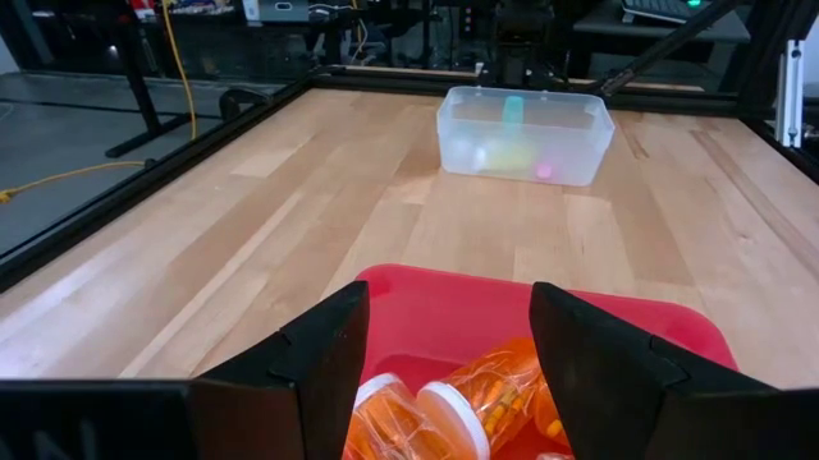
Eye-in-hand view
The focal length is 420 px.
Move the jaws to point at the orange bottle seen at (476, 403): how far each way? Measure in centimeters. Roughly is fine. 2 cm to the right and 8 cm down
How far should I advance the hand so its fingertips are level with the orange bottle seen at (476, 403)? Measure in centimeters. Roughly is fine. 6 cm
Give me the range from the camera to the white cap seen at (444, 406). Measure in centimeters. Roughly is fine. 19 cm
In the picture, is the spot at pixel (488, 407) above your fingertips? no
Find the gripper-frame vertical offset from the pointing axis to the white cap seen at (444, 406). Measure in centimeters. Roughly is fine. 8 cm down
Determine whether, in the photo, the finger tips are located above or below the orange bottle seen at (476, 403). above
